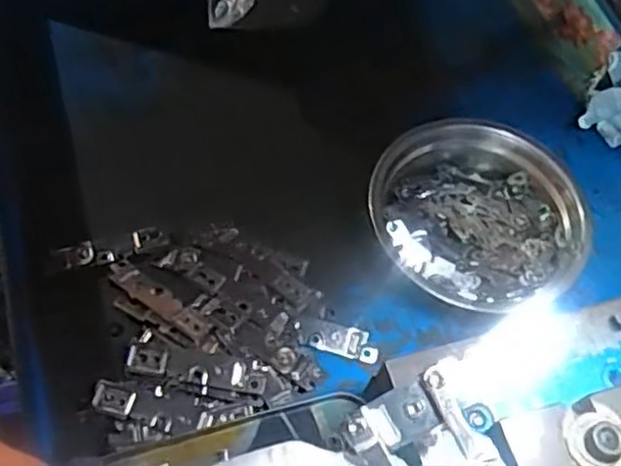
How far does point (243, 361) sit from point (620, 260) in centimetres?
30.0

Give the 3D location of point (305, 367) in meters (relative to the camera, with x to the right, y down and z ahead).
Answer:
(-0.003, 0.086, 0.451)

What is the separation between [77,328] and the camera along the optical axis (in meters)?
0.463

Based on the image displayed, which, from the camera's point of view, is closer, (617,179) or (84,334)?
(84,334)

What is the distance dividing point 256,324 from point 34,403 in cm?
15.0

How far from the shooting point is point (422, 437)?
10.64 inches

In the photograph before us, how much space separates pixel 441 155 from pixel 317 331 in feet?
0.542

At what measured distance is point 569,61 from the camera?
1.972ft

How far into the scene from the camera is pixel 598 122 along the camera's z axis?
1.776ft

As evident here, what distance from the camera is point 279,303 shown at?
478 mm

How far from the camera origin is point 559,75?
60.6 centimetres

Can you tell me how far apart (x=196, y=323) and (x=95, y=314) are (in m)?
0.070

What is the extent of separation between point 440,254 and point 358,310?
0.225 ft

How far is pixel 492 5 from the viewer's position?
26.52 inches

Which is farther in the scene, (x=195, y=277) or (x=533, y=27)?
(x=533, y=27)

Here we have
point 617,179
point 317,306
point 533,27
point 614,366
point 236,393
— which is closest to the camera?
point 614,366

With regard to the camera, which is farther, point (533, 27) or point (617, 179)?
point (533, 27)

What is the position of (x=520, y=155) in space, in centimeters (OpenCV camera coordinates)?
(14.9, -5.5, 51.0)

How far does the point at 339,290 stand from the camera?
19.52 inches

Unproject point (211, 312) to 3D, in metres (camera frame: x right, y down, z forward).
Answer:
(-0.066, 0.053, 0.465)

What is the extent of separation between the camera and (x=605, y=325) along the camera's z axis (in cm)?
38.8

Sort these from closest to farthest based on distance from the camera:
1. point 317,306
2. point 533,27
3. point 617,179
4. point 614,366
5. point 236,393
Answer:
point 614,366, point 236,393, point 317,306, point 617,179, point 533,27

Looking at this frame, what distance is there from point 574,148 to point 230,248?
296 millimetres
